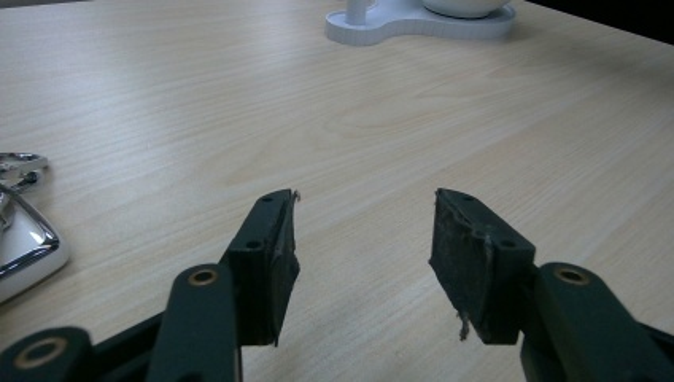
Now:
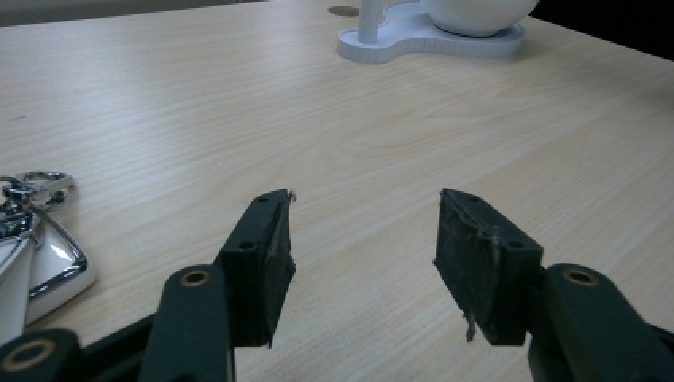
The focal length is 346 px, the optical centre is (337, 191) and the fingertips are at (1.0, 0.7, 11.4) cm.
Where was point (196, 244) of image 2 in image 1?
[176, 223]
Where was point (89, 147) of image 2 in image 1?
[66, 129]
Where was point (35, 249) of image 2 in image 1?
[4, 228]
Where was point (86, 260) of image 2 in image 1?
[58, 240]
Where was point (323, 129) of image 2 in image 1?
[310, 109]
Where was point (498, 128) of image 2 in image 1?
[488, 107]
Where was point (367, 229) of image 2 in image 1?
[354, 207]
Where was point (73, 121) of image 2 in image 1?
[49, 103]
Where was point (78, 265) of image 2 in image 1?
[49, 244]
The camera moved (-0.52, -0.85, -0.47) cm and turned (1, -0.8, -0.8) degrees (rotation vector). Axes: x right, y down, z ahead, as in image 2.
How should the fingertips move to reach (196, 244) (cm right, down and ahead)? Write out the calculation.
Same point in image 1: (176, 223)
Lens distortion: small
With the camera's turn undone = (176, 223) rotated by (-1, 0.8, 0.8) degrees = (181, 227)
Parallax in y = 227 - 244 = -17 px
Pixels from centre = 227 - 191 = 36 px
Depth = (focal length * move down - pixels from centre * move ahead) / parallax = (346 * (-0.85) - 36 * (-0.47)) / (-17) = (-294.1 - (-16.92)) / (-17) = -277.18 / (-17) = 16.3 cm
Right of the camera = (x - centre x) * depth / focal length = (196 - 337) * 16.3 / 346 = -6.6 cm
Down from the camera = (y - centre y) * depth / focal length = (244 - 191) * 16.3 / 346 = 2.5 cm
From the fingertips = (right, down, depth) - fingertips = (-6.6, 2.5, 16.3) - (1.0, 0.7, 11.4) = (-7.6, 1.8, 4.9) cm
Between the fingers? no
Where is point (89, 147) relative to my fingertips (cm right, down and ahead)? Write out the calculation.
Same point in image 1: (66, 129)
Lens distortion: small
With the camera's turn undone = (66, 129) rotated by (-1, 0.8, 0.8) degrees = (75, 132)
Parallax in y = 132 - 147 = -15 px
Pixels from centre = 132 - 191 = -59 px
Depth = (focal length * move down - pixels from centre * move ahead) / parallax = (346 * (-0.85) - (-59) * (-0.47)) / (-15) = (-294.1 - 27.73) / (-15) = -321.83 / (-15) = 21.5 cm
Right of the camera = (x - centre x) * depth / focal length = (89 - 337) * 21.5 / 346 = -15.4 cm
Down from the camera = (y - centre y) * depth / focal length = (147 - 191) * 21.5 / 346 = -2.7 cm
From the fingertips = (right, down, depth) - fingertips = (-15.4, -2.7, 21.5) - (1.0, 0.7, 11.4) = (-16.4, -3.4, 10.1) cm
Between the fingers? no
